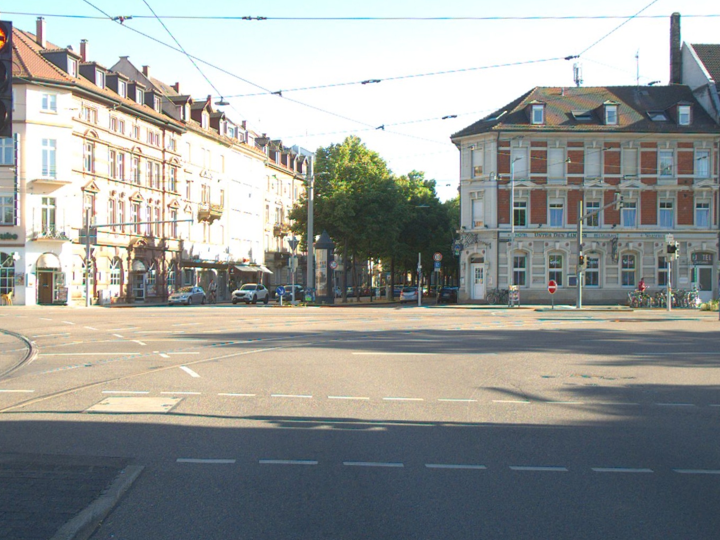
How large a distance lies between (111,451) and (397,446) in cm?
250

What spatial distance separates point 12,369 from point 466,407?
7.29m

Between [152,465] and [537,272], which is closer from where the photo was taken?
[152,465]

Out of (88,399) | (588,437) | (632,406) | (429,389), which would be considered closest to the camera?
(588,437)

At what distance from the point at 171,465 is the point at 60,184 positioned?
5375 centimetres

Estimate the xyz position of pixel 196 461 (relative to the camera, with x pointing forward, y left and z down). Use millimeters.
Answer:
(6990, 1347, 1505)

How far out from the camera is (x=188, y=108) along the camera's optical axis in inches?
3056

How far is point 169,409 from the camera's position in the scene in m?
9.23

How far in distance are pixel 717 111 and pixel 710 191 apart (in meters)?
5.29

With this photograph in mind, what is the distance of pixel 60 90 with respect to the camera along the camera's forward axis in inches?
2265

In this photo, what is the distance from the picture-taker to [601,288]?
193ft

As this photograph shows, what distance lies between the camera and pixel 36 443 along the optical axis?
24.0 ft

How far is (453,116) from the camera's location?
22762mm

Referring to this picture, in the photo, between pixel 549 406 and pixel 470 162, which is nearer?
pixel 549 406

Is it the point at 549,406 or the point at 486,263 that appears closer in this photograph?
the point at 549,406

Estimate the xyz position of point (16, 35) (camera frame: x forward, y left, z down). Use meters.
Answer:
(6.06, 2.48, -1.61)

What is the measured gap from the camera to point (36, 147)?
5636 cm

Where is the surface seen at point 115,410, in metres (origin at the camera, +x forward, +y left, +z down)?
(9.13, 2.64, 1.45)

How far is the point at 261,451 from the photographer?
7.35 meters

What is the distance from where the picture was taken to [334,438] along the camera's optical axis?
8042mm

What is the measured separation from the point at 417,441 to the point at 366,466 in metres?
1.22

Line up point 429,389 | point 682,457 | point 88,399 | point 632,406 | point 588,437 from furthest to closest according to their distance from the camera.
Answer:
point 429,389
point 632,406
point 88,399
point 588,437
point 682,457

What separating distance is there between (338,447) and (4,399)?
4.51 meters
